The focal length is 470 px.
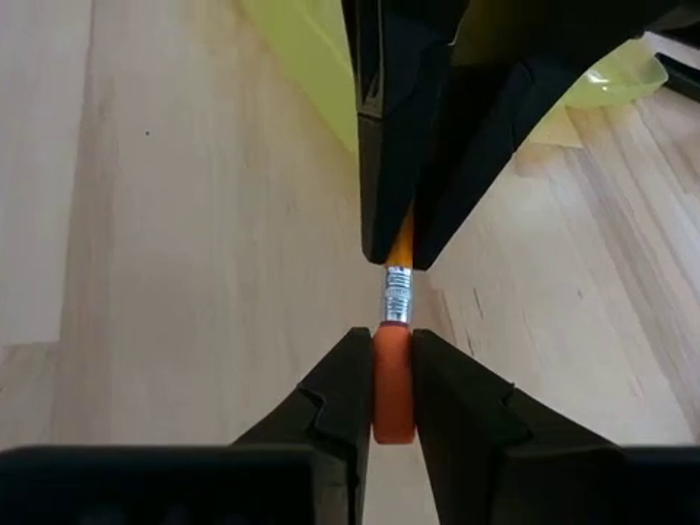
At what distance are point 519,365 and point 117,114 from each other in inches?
7.80

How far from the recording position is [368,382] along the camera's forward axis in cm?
7.9

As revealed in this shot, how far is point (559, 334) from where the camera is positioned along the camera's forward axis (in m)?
0.21

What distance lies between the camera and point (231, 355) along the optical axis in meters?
0.16

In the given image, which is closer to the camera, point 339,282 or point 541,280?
point 339,282

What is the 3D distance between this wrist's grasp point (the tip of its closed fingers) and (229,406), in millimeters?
72

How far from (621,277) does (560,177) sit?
0.07 meters

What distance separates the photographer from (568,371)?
202 millimetres

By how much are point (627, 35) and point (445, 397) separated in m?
0.08

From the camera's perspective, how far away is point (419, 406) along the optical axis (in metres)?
0.10

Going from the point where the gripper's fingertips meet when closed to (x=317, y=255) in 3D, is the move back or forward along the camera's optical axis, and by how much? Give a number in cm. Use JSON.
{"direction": "forward", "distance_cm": 8.3}

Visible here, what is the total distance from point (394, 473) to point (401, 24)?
5.32 inches

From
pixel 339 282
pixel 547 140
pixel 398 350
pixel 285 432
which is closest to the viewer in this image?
pixel 285 432

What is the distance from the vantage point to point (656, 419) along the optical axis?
0.20m

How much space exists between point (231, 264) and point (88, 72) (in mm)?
110

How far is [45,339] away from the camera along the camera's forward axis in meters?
0.15

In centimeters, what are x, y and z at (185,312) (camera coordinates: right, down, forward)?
(-5.7, 1.8, 16.4)

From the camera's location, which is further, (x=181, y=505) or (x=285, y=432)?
(x=285, y=432)

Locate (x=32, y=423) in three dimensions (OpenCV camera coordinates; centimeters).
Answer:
(-9.1, 4.6, 13.4)

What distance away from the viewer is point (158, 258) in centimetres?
17.1

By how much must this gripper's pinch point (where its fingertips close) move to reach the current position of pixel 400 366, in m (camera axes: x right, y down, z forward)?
(0.000, 0.003, -0.011)

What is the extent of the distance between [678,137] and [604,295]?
0.18 metres

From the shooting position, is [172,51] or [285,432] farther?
[172,51]

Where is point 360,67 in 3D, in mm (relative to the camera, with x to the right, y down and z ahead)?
(2, -43, 104)

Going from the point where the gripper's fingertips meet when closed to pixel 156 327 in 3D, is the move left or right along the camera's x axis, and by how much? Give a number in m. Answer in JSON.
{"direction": "left", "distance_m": 0.076}

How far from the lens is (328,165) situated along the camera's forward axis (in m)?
0.22

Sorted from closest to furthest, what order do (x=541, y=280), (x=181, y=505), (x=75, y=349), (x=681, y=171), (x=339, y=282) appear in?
(x=181, y=505)
(x=75, y=349)
(x=339, y=282)
(x=541, y=280)
(x=681, y=171)
